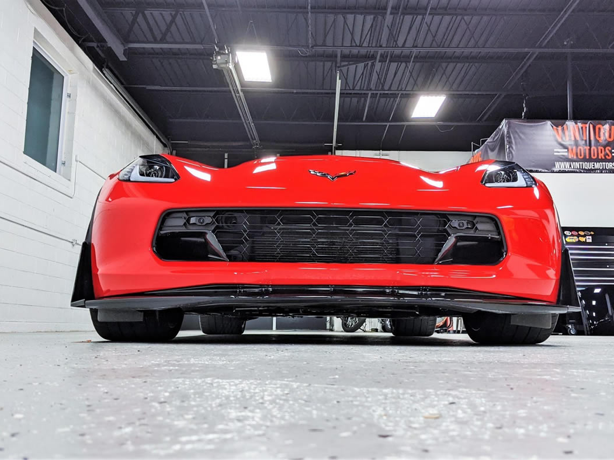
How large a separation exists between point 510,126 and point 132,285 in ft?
25.9

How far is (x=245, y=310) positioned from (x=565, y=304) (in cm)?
127

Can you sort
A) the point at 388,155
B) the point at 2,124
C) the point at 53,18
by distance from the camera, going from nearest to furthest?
the point at 2,124, the point at 53,18, the point at 388,155

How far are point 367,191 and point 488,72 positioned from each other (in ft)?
30.0

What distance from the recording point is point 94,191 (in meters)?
8.95

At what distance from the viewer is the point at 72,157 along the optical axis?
791cm

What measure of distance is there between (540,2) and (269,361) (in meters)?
8.18

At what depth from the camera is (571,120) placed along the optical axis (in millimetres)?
8825

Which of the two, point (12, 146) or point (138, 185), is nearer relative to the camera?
point (138, 185)

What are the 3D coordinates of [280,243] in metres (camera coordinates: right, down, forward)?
(-0.10, 0.05, 2.16)

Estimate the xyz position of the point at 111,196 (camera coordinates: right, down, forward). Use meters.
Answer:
(-0.76, -0.13, 2.21)

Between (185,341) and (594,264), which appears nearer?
(185,341)

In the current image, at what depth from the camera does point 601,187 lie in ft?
28.2

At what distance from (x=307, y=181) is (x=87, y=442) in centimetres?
171

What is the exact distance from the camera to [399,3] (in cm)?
791

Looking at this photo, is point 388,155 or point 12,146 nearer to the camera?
point 12,146

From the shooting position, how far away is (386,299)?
1968 mm

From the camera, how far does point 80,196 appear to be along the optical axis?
326 inches

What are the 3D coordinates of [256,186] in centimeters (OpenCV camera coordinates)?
(-19, -17, 214)

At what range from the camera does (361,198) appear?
82.8 inches

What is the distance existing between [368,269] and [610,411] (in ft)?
4.46

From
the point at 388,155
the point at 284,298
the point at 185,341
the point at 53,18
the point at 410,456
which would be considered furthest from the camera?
the point at 388,155

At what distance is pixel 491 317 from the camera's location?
2406mm
